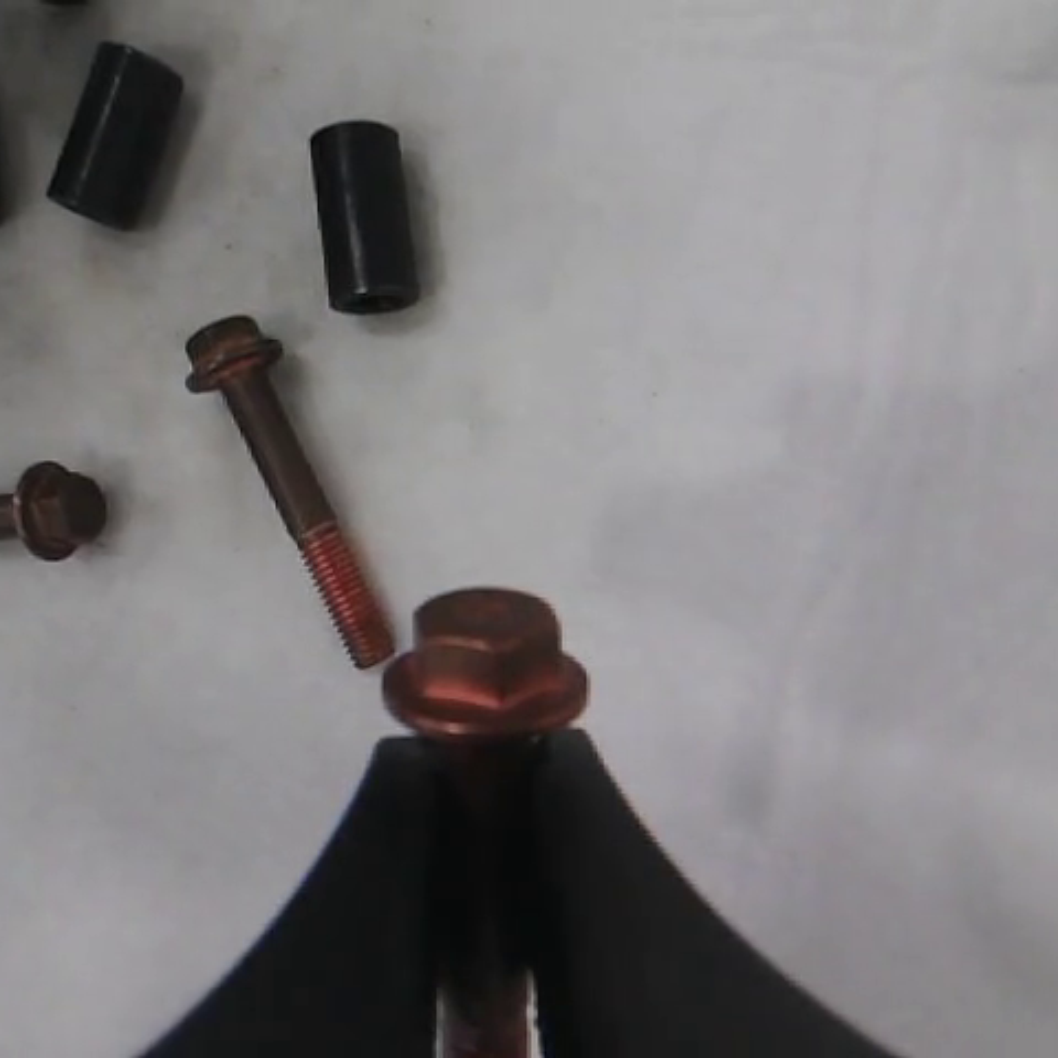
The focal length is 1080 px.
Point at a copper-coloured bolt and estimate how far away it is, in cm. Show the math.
Pixel: (230, 353)
Opposite edges: (209, 325), (382, 612)
Apparent size = √((382 − 209)² + (612 − 325)²) = 335 px
Real size ≈ 6.8 cm
Depth = focal length × real size / apparent size = 1080 × 6.8 / 335 = 21.9 cm
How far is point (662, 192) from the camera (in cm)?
20.7
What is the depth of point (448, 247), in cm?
21.6
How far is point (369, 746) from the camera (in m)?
0.22
